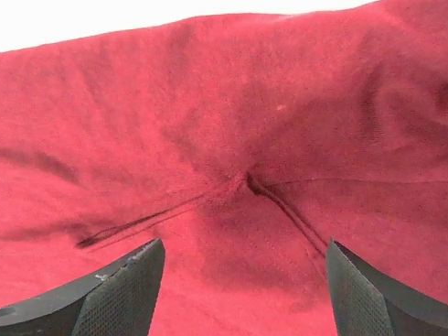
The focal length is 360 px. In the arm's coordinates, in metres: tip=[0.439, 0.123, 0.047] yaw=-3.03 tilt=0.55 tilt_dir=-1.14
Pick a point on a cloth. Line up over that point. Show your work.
Cloth: pixel (231, 123)
Going straight down, the gripper lands at: (257, 220)
Error right in the image: about -0.012 m
Error up in the image: about 0.048 m
Image right, in the arm's axes = (cos(yaw), sin(yaw)) = (cos(-3.03), sin(-3.03)) = (-0.994, -0.111)
Image up, in the arm's axes = (-sin(yaw), cos(yaw)) = (0.111, -0.994)
Move = error right * image right + error up * image up = -0.012 * (-0.994, -0.111) + 0.048 * (0.111, -0.994) = (0.017, -0.046) m
New position = tip + move = (0.439, 0.123) + (0.017, -0.046) = (0.456, 0.077) m
Distance to move = sqrt(0.017^2 + (-0.046)^2) = 0.049 m
Lined up to begin with (within 0.02 m)? 0.049 >= 0.02, so no
